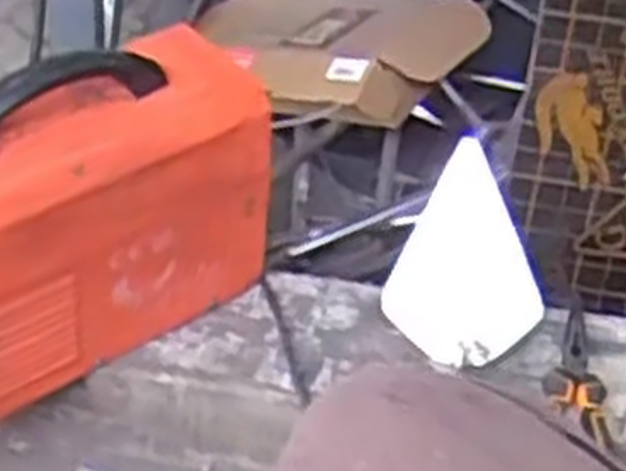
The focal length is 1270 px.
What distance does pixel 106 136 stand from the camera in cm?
88.4

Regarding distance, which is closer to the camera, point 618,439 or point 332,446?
point 332,446

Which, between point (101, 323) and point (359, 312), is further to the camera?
point (359, 312)

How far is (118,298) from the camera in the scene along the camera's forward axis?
96.1 centimetres

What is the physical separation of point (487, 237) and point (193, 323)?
24.8 cm

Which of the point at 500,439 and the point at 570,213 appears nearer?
the point at 500,439

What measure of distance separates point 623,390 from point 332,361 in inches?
8.97

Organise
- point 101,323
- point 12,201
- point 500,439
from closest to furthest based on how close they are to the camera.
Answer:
point 500,439
point 12,201
point 101,323

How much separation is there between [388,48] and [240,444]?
2.525 feet

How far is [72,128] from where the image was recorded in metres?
0.881

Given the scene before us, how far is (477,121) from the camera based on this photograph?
164.9cm

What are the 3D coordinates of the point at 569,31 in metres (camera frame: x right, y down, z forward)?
(0.216, -0.173, 1.074)

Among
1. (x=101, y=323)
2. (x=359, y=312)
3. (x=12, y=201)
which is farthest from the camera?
(x=359, y=312)

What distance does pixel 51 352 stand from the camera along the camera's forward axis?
3.114 feet

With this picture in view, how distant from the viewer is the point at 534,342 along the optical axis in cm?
105.3

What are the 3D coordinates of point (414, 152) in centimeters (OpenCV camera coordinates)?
(14.2, -11.7, 178.6)

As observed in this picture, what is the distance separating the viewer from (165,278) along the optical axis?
99.7cm

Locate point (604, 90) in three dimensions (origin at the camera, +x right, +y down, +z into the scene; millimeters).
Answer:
(247, -123, 1086)

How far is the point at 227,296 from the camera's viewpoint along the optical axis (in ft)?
3.464

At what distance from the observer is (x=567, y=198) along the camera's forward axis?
3.748 ft

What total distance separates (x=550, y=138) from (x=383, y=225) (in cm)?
31.9

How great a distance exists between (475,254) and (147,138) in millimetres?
296

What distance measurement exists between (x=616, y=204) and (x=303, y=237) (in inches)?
14.85
